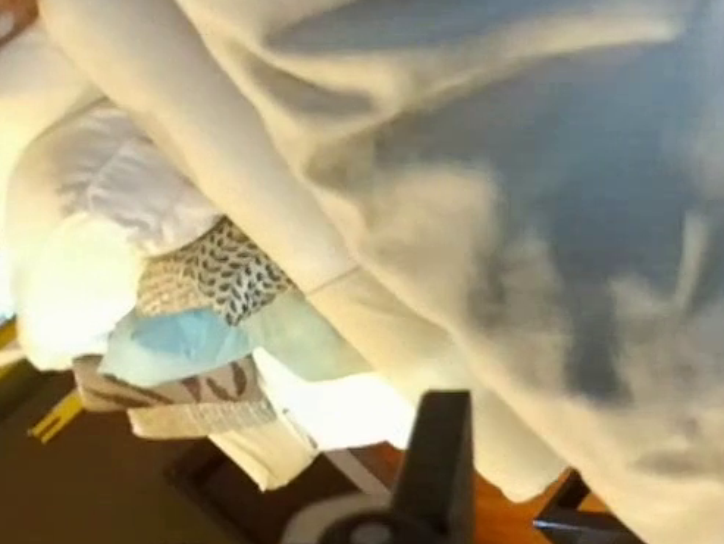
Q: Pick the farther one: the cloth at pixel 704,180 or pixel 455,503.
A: the cloth at pixel 704,180
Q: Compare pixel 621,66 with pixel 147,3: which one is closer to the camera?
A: pixel 621,66
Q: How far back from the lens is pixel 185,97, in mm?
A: 1678 mm
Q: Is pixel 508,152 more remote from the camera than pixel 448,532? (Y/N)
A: Y
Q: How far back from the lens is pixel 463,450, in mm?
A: 139 mm
